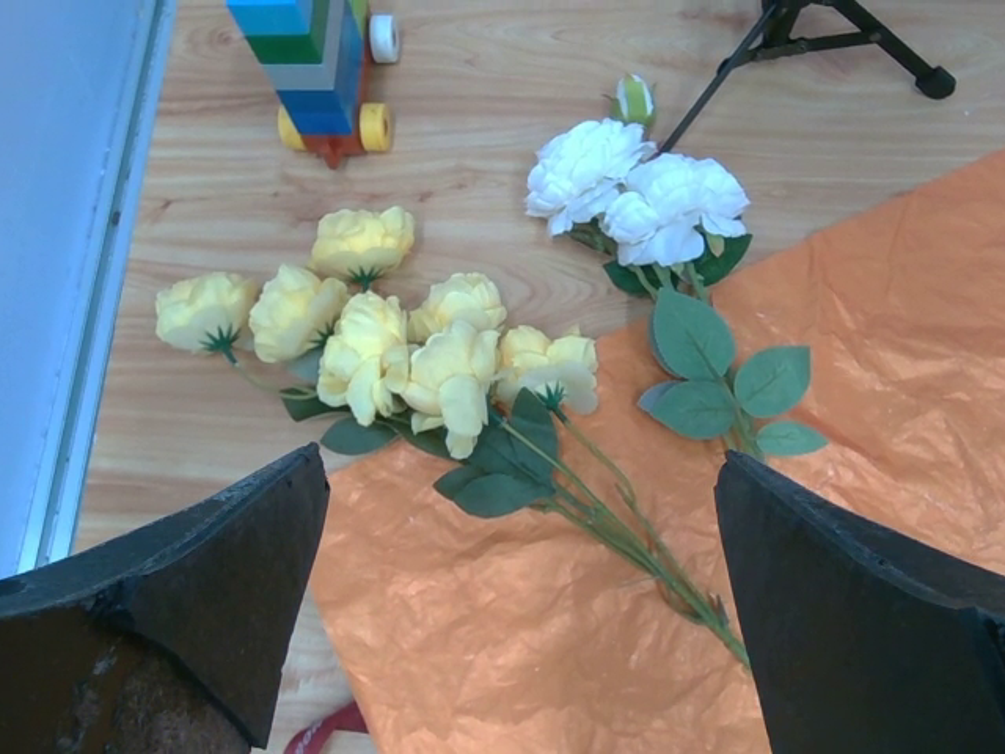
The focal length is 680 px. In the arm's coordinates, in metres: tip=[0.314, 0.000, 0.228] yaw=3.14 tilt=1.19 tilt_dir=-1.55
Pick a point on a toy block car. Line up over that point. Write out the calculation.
Toy block car: pixel (317, 40)
Where the gripper would land: (540, 540)
Offset right in the image ≈ -0.105 m
Offset up in the image ≈ 0.227 m
Image right, in the arm's axes = (cos(yaw), sin(yaw)) = (cos(3.14), sin(3.14)) = (-1.000, 0.002)
Image up, in the arm's axes = (-sin(yaw), cos(yaw)) = (-0.002, -1.000)
Move = offset right × image right + offset up × image up = -0.105 × (-1.000, 0.002) + 0.227 × (-0.002, -1.000) = (0.105, -0.227) m
New position = tip + move = (0.314, 0.000) + (0.105, -0.227) = (0.419, -0.227) m
Distance to move = √(0.105² + (-0.227)²) = 0.250 m
Lined up before moving (within 0.02 m)? 0.250 ≥ 0.02, so no
